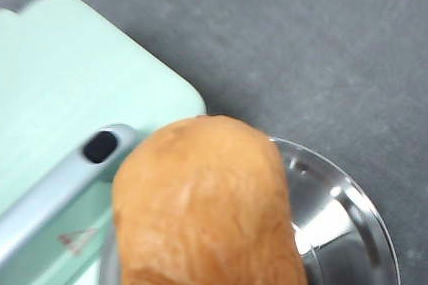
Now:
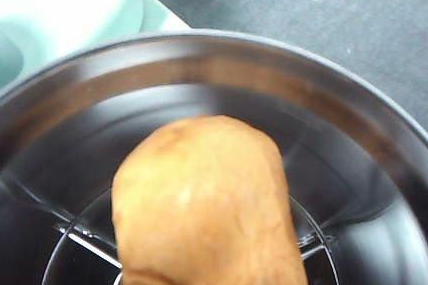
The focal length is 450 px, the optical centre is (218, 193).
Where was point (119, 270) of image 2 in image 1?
hidden
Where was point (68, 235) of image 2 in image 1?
hidden
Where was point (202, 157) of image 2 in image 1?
moved
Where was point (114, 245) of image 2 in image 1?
hidden
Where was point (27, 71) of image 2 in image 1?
hidden
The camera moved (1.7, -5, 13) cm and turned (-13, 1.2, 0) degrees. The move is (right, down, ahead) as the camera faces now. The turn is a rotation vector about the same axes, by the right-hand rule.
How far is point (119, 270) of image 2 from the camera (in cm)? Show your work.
Same point in image 1: hidden, so can't triangulate
Estimated depth: about 15.3 cm
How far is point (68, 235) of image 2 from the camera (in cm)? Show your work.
Same point in image 1: hidden, so can't triangulate
Estimated depth: about 14.9 cm
